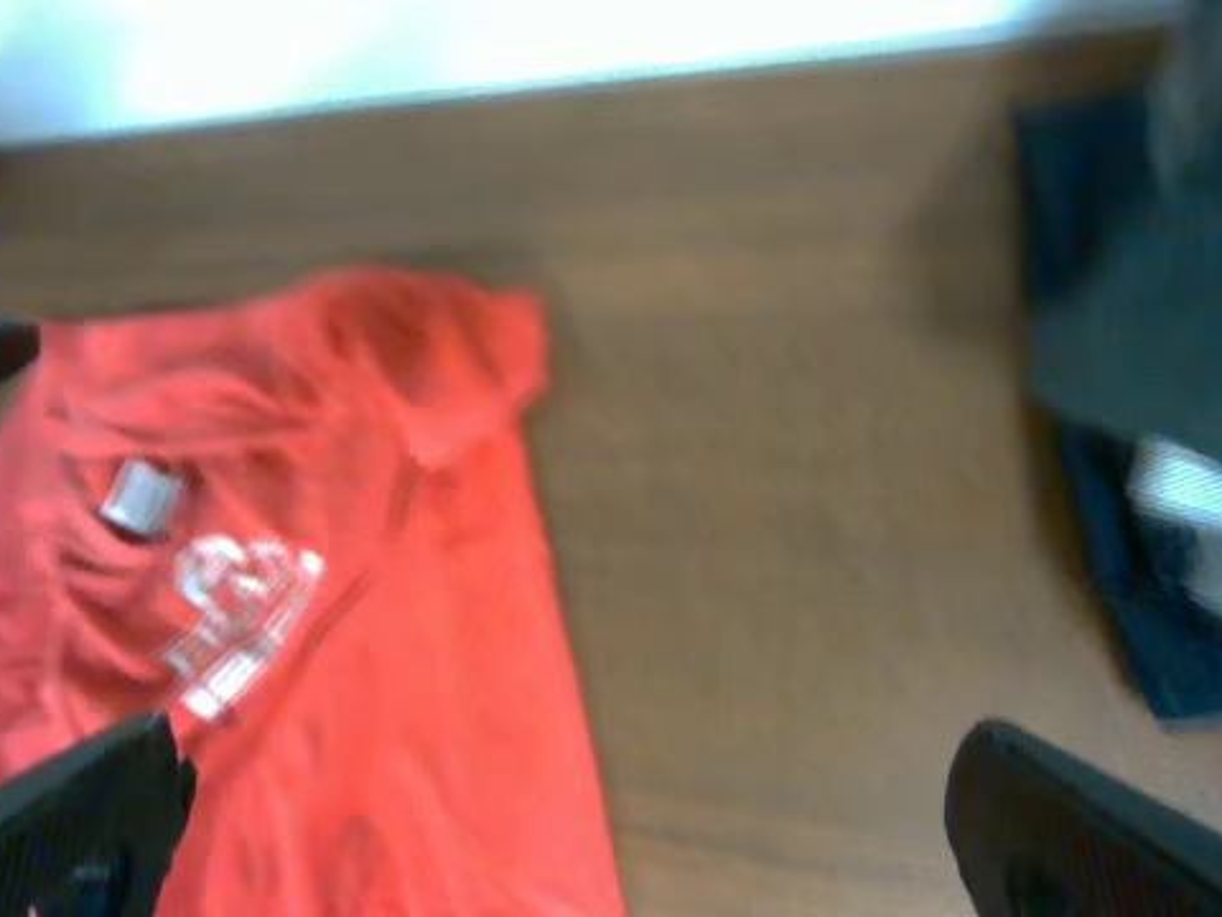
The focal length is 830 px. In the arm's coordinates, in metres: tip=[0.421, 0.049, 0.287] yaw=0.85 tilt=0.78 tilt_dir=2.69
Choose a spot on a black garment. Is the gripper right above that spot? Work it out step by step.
Black garment: at (1215, 671)
Spot straight below the gripper: (733, 735)
Offset right in the image: about 0.178 m
Offset up in the image: about 0.023 m
Image right, in the arm's axes = (cos(yaw), sin(yaw)) = (cos(0.85), sin(0.85)) = (0.660, 0.751)
Image up, in the arm's axes = (-sin(yaw), cos(yaw)) = (-0.751, 0.660)
Move = offset right * image right + offset up * image up = 0.178 * (0.660, 0.751) + 0.023 * (-0.751, 0.660) = (0.100, 0.149) m
Target = tip + move = (0.421, 0.049) + (0.100, 0.149) = (0.521, 0.198) m
Length of the move = sqrt(0.100^2 + 0.149^2) = 0.179 m
Lined up (within 0.02 m)? 0.179 >= 0.02, so no
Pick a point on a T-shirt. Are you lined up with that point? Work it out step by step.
T-shirt: at (248, 556)
Spot straight below the gripper: (733, 735)
Offset right in the image: about -0.251 m
Offset up in the image: about 0.088 m
Image right, in the arm's axes = (cos(yaw), sin(yaw)) = (cos(0.85), sin(0.85)) = (0.660, 0.751)
Image up, in the arm's axes = (-sin(yaw), cos(yaw)) = (-0.751, 0.660)
Move = offset right * image right + offset up * image up = -0.251 * (0.660, 0.751) + 0.088 * (-0.751, 0.660) = (-0.232, -0.130) m
Target = tip + move = (0.421, 0.049) + (-0.232, -0.130) = (0.189, -0.081) m
Length of the move = sqrt((-0.232)^2 + (-0.130)^2) = 0.266 m
Lined up (within 0.02 m)? 0.266 >= 0.02, so no
